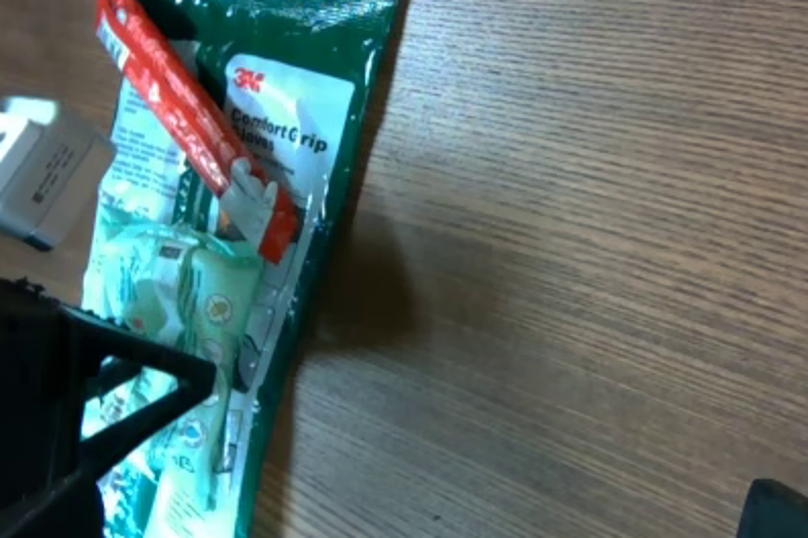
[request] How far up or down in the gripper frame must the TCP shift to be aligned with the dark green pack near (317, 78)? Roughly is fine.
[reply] 3 centimetres up
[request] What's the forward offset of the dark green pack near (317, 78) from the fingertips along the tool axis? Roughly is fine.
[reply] 19 centimetres
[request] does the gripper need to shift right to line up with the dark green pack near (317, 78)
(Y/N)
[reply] N
